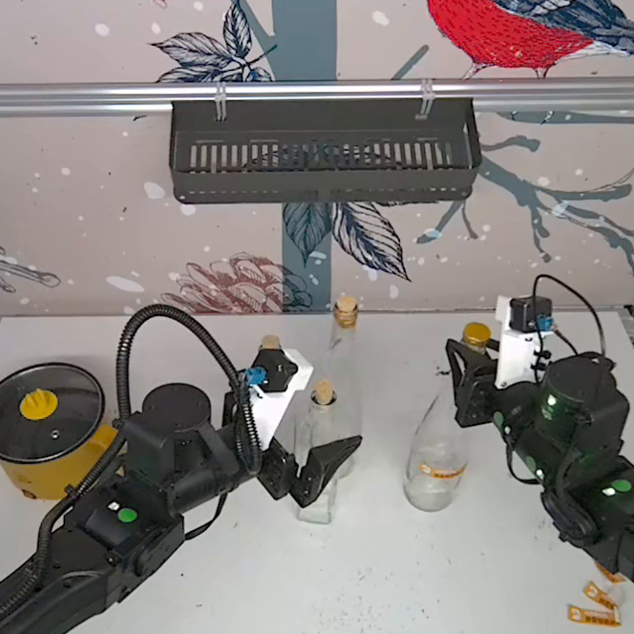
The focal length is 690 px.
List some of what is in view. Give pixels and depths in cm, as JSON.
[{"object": "square glass bottle with cork", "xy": [271, 355], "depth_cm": 60.8}, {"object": "black hanging wire shelf", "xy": [217, 158], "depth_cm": 94.9}, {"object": "yellow pot with glass lid", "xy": [45, 429], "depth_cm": 92.4}]
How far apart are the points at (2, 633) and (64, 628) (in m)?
0.06
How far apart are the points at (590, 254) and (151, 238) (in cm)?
74.5
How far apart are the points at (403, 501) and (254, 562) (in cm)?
23.0
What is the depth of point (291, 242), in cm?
116.9
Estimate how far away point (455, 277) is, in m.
1.21
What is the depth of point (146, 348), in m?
0.54
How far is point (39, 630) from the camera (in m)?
0.49
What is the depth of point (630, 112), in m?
0.99
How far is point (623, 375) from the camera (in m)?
1.16
